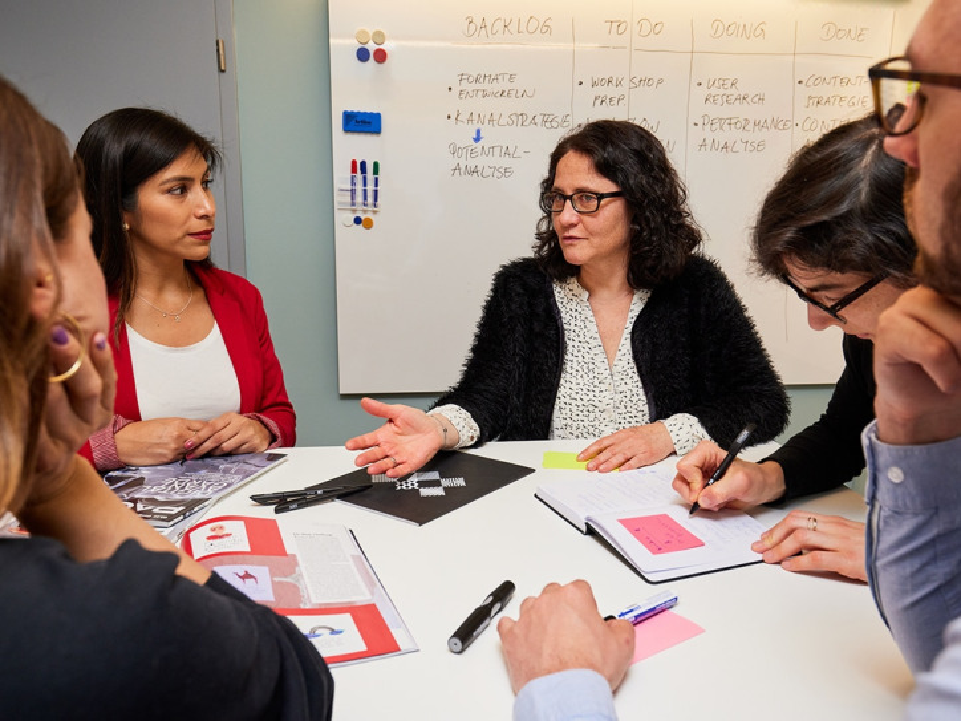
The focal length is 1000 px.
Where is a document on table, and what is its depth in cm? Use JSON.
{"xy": [305, 582], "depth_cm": 111.1}
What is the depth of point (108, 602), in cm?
72.4
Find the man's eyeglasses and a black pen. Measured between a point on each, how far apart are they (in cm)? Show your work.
Man's eyeglasses: pixel (842, 302), depth ~ 127.0 cm
Black pen: pixel (294, 494), depth ~ 133.5 cm
Offset in the image plane ~ 75.2 cm
Depth offset = 133.5 - 127.0 = 6.5 cm
Distance = sqrt(offset in the image plane**2 + depth offset**2) = sqrt(75.2**2 + 6.5**2) = 75.5 cm
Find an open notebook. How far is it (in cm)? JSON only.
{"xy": [652, 521], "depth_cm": 125.3}
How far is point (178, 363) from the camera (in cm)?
176.2
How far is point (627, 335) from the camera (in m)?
1.824
